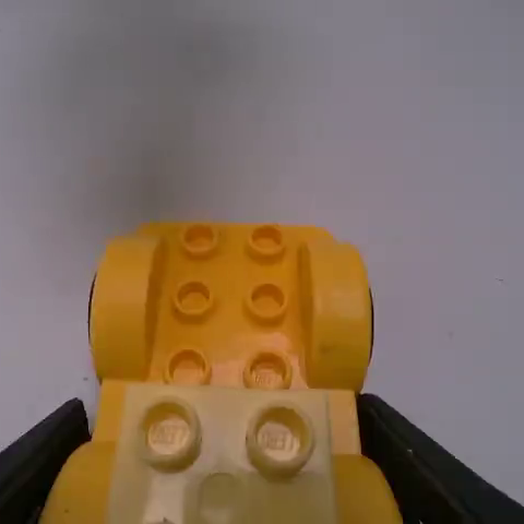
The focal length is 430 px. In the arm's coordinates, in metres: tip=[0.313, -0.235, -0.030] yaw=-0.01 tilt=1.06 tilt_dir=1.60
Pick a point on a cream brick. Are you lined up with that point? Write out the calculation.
Cream brick: at (216, 495)
Going straight down, the gripper lands at: (222, 420)
Error right in the picture ≈ 0.001 m
Error up in the picture ≈ -0.018 m
Picture right, in the arm's axes = (cos(yaw), sin(yaw)) = (cos(-0.01), sin(-0.01)) = (1.000, -0.010)
Picture up, in the arm's axes = (-sin(yaw), cos(yaw)) = (0.010, 1.000)
Move = error right × picture right + error up × picture up = 0.001 × (1.000, -0.010) + (-0.018) × (0.010, 1.000) = (0.001, -0.018) m
Goal = tip + move = (0.313, -0.235) + (0.001, -0.018) = (0.314, -0.253) m
Length of the move = √(0.001² + (-0.018)²) = 0.018 m
Lined up (within 0.02 m)? 0.018 < 0.02, so yes
